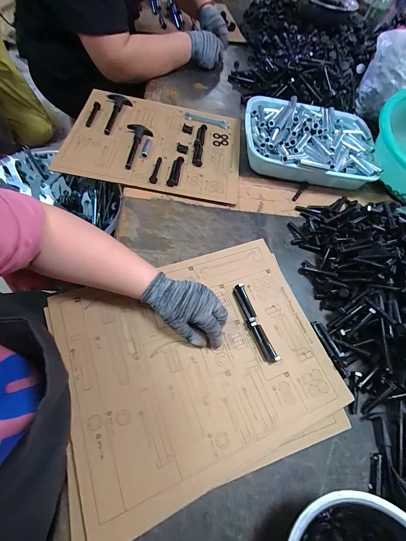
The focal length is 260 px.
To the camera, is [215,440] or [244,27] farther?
[244,27]

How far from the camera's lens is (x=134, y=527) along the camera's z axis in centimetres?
29.3

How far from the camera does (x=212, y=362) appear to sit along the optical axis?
15.51 inches

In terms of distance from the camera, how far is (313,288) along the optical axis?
1.625ft

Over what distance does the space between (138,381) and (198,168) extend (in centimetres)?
45.6

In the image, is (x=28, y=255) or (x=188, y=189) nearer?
(x=28, y=255)

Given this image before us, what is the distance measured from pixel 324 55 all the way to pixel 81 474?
112.1 centimetres

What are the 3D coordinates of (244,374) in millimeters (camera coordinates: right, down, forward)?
(61, 155, 394)

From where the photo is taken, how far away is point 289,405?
38.1 centimetres

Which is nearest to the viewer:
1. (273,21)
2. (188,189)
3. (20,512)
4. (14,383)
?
(20,512)

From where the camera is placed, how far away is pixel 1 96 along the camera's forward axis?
154.8 centimetres

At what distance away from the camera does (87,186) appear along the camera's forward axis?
722 mm

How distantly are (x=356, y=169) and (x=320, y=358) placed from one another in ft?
1.490

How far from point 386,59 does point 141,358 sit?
944 millimetres

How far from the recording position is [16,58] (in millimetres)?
1856

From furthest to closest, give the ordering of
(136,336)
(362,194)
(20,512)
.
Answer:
(362,194) → (136,336) → (20,512)

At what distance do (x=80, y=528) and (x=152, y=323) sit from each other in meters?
0.239

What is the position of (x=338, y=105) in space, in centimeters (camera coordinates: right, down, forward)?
(37.7, -45.9, 73.3)

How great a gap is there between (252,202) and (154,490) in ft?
1.697

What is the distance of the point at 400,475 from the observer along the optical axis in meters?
0.359

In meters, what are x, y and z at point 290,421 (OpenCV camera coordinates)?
(0.123, 0.212, 0.370)

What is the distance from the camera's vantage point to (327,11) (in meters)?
0.877
